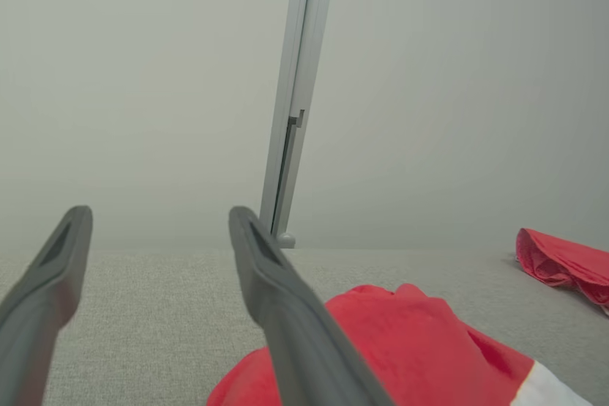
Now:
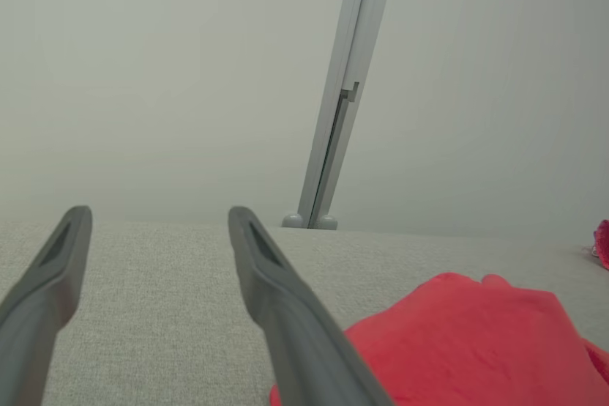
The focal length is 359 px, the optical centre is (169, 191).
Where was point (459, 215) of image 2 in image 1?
[406, 228]
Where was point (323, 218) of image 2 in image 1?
[282, 236]
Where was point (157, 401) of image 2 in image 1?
out of view
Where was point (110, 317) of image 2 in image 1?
[66, 343]
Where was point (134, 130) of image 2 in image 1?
[98, 160]
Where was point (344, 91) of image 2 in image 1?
[292, 118]
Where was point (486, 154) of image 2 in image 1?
[425, 170]
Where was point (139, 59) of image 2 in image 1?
[100, 93]
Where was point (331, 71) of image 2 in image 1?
[278, 100]
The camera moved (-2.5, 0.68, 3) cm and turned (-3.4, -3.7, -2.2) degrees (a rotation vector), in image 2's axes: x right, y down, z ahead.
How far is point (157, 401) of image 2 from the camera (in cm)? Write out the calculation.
In image 1: out of view, so can't triangulate
Depth by eye ~ 21.7 cm
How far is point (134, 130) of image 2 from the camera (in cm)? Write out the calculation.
In image 1: (98, 160)
Lens distortion: small
With the camera's turn undone = (98, 160) rotated by (3.4, 3.7, 2.2) degrees = (123, 137)
Parallax in x = 123 - 134 = -11 px
Pixels from centre = 123 - 169 = -46 px
Depth = (focal length * move right - pixels from centre * move ahead) / parallax = (359 * (-2.5) - (-46) * 3) / (-11) = (-897.5 - (-138)) / (-11) = -759.5 / (-11) = 69.0 cm
